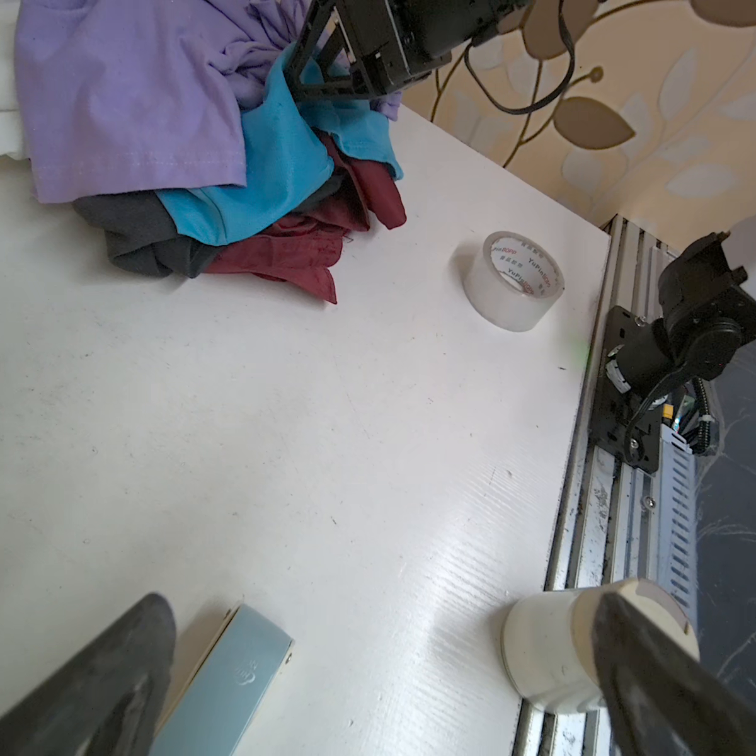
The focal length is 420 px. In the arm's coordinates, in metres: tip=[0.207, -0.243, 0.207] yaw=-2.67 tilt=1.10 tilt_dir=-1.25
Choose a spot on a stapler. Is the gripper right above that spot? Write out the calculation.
Stapler: at (227, 681)
Going straight down, the gripper lands at: (291, 667)
Offset right in the image ≈ -0.034 m
Offset up in the image ≈ -0.007 m
Image right, in the arm's axes = (cos(yaw), sin(yaw)) = (cos(-2.67), sin(-2.67)) = (-0.891, -0.454)
Image up, in the arm's axes = (-sin(yaw), cos(yaw)) = (0.454, -0.891)
Move = offset right × image right + offset up × image up = -0.034 × (-0.891, -0.454) + (-0.007) × (0.454, -0.891) = (0.027, 0.022) m
Goal = tip + move = (0.207, -0.243) + (0.027, 0.022) = (0.234, -0.221) m
Length of the move = √(0.027² + 0.022²) = 0.035 m
Lined up (within 0.02 m)? 0.035 ≥ 0.02, so no
